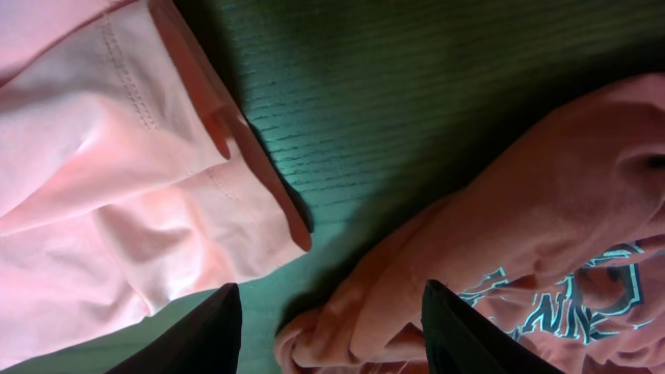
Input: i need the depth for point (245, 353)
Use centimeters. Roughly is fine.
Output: 25 cm
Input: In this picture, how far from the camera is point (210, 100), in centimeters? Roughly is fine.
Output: 14 cm
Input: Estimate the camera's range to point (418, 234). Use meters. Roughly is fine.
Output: 0.17 m
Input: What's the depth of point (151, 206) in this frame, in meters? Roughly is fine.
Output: 0.16 m
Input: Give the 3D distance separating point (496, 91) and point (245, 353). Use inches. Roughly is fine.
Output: 9 in
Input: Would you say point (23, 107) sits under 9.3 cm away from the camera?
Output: no
